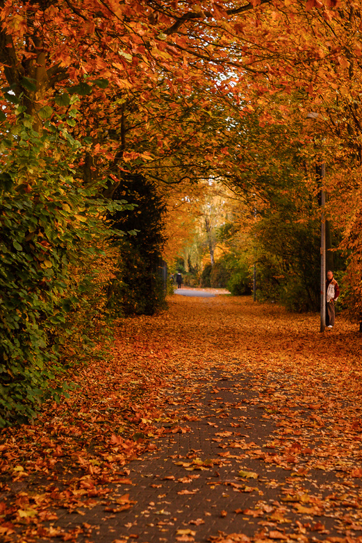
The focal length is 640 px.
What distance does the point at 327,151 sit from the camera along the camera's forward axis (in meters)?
17.8

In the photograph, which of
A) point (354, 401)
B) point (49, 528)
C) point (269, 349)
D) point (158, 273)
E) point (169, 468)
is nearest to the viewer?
point (49, 528)

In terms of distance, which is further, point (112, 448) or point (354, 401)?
point (354, 401)

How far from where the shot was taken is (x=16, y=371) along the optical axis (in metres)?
6.71

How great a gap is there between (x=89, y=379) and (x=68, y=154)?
13.2 feet

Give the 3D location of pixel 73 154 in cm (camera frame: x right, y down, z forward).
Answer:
(-136, -148, 823)

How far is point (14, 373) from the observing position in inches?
266

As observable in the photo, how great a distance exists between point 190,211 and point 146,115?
58.3 feet

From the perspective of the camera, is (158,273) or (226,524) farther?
(158,273)

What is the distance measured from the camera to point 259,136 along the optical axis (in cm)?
1821

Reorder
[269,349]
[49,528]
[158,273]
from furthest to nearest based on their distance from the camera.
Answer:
1. [158,273]
2. [269,349]
3. [49,528]

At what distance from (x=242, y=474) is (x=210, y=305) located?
32795 mm

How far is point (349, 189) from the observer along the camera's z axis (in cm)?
1599

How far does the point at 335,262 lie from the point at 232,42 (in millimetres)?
16203

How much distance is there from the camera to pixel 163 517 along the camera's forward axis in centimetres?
498

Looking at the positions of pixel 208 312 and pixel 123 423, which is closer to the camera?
pixel 123 423

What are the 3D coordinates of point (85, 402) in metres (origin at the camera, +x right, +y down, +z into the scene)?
(-1.35, 1.86, 8.96)

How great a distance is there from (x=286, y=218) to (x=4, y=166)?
66.6 feet

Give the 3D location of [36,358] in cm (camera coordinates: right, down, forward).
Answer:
(-162, 98, 712)

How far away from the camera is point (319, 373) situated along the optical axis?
486 inches

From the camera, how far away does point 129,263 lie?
21763 mm

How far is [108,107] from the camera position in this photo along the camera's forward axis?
1646cm

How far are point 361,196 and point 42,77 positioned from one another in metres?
7.66
